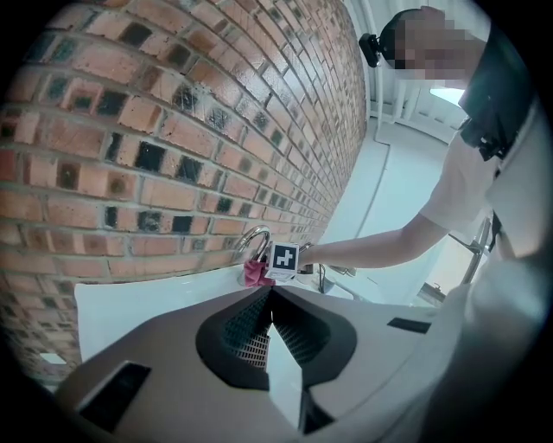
The distance between the lens and the point at x=302, y=195 is 66cm.
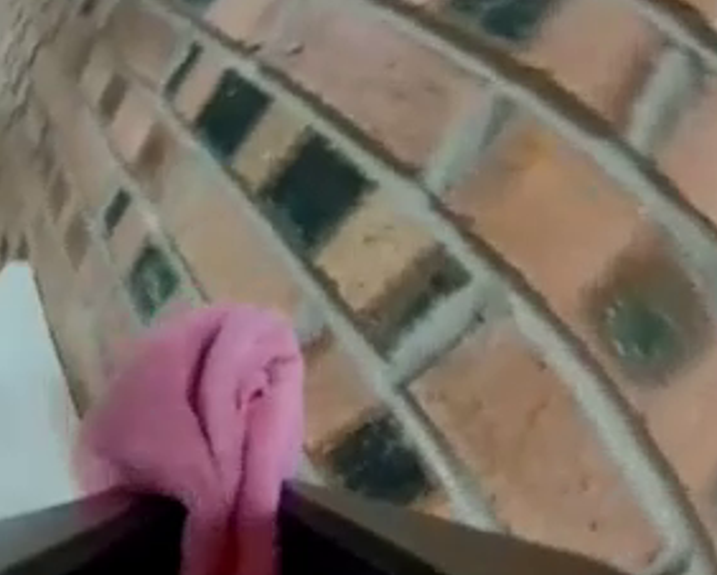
The distance between the lens and the point at x=1, y=34 is 48cm.
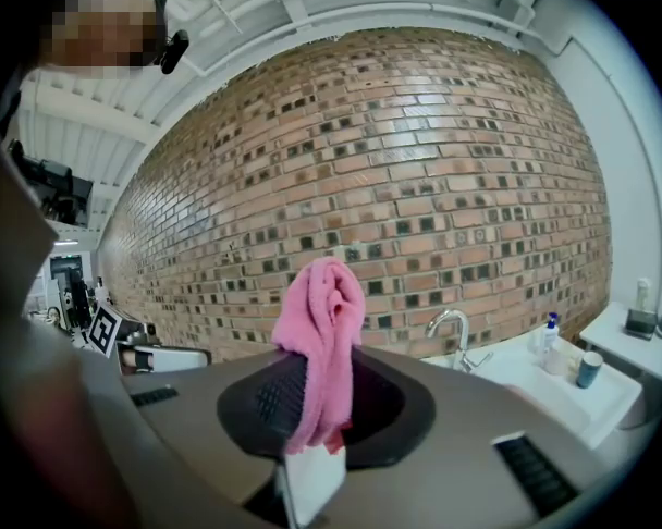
The distance between the lens and the point at x=316, y=378 is 9cm.
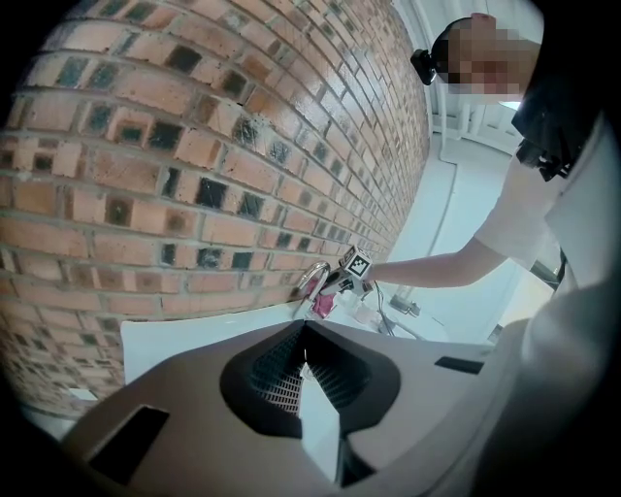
The distance between the lens and the point at x=410, y=313 is 107cm.
